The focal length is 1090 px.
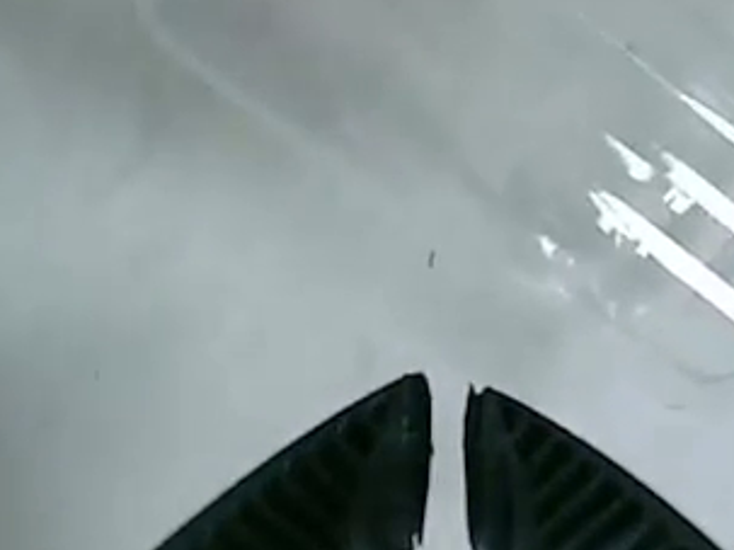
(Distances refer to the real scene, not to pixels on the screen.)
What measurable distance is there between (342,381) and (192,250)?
1.18 inches

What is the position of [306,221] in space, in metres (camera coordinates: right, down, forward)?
(-0.009, -0.008, 0.165)

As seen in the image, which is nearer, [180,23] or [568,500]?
[568,500]

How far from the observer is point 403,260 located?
169mm

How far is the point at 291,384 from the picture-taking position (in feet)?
0.556

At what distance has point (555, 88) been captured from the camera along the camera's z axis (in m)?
0.165

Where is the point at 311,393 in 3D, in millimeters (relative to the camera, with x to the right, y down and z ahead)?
(-8, 18, 170)

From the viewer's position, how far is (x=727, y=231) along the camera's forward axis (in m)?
0.176

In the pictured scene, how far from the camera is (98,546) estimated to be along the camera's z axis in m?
0.172

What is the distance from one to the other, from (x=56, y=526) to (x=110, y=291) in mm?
37

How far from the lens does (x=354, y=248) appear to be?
0.547ft

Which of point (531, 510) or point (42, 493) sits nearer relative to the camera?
point (531, 510)

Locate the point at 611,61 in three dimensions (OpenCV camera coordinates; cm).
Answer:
(3.7, -3.3, 16.4)

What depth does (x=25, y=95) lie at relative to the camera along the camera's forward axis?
0.160 meters

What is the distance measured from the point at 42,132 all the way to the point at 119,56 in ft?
0.049

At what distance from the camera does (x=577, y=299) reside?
0.585ft

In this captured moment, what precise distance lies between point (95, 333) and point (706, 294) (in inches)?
3.83

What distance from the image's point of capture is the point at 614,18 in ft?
0.533

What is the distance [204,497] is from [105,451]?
16 mm
